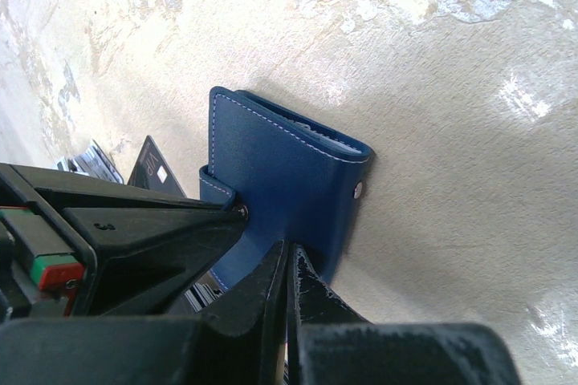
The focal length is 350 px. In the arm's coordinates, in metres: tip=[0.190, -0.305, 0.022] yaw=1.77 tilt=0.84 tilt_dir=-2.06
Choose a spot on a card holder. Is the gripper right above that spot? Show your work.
Card holder: at (284, 168)
Spot straight below the gripper: (311, 239)
Offset right in the image ≈ -0.004 m
Offset up in the image ≈ 0.036 m
Image right, in the arm's axes = (cos(yaw), sin(yaw)) = (cos(1.77), sin(1.77)) = (-0.198, 0.980)
Image up, in the arm's axes = (-sin(yaw), cos(yaw)) = (-0.980, -0.198)
Move = offset right × image right + offset up × image up = -0.004 × (-0.198, 0.980) + 0.036 × (-0.980, -0.198) = (-0.034, -0.011) m
Goal = tip + move = (0.190, -0.305) + (-0.034, -0.011) = (0.156, -0.316) m
Length of the move = √((-0.034)² + (-0.011)²) = 0.036 m
Lined up (within 0.02 m)? 0.036 ≥ 0.02, so no
